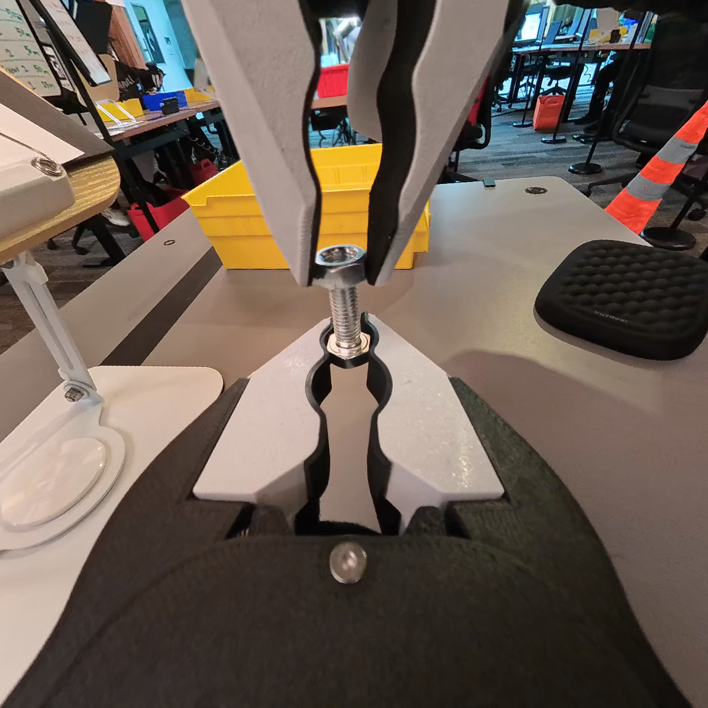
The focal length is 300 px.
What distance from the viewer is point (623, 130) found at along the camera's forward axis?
1892 mm

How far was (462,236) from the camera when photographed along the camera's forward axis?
17.47 inches

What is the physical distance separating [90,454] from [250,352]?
0.473 ft

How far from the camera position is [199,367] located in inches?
11.53

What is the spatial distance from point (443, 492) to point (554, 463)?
18.4cm

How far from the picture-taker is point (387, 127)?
0.08 m

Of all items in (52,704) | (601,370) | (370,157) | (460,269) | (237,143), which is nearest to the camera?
(52,704)

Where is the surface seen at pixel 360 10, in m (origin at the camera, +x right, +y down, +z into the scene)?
(0.002, -0.107, 0.093)

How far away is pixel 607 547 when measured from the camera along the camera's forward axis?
168 mm

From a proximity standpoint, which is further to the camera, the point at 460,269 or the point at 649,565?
the point at 460,269

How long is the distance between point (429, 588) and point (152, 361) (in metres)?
0.34

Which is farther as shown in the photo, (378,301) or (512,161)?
(512,161)

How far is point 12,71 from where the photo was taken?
75.5 cm

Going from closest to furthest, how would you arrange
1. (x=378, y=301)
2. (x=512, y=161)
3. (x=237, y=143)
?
(x=237, y=143), (x=378, y=301), (x=512, y=161)

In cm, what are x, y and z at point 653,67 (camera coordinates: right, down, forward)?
(168.1, -161.5, 172.0)

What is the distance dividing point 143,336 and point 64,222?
0.19 metres

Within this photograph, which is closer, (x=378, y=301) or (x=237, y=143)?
(x=237, y=143)

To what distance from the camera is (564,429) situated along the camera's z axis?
0.717 ft

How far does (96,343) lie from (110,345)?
0.065ft

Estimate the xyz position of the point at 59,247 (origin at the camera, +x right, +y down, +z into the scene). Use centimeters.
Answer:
(-244.0, -88.0, 247.9)

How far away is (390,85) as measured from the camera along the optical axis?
0.244 feet

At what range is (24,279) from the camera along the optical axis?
0.18m

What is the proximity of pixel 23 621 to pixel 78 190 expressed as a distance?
0.806 ft
